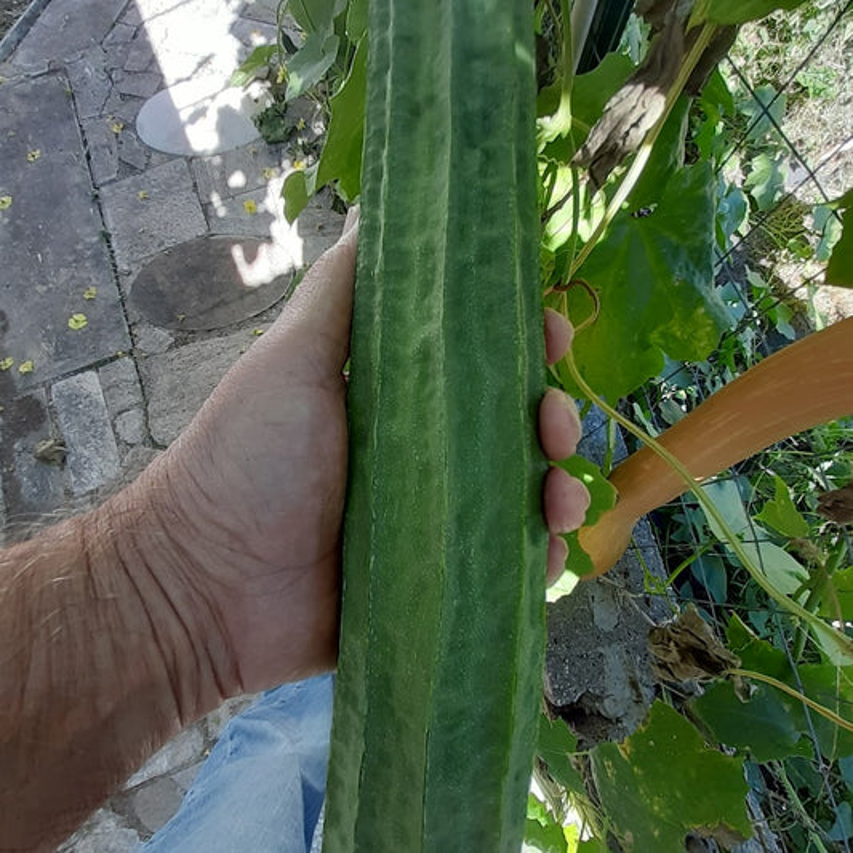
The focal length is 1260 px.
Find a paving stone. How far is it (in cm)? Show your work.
Position in the image: (210, 284)
Endpoints: (130, 298), (292, 268)
Size in the image = √((292 - 130)² + (298 - 268)²) = 165 px
True size ≈ 30.0 cm
Depth = focal length · true size / size in the image = 1260 · 30.0 / 165 = 229.1 cm
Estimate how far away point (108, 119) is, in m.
2.61
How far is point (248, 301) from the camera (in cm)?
227.1
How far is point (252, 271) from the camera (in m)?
2.31
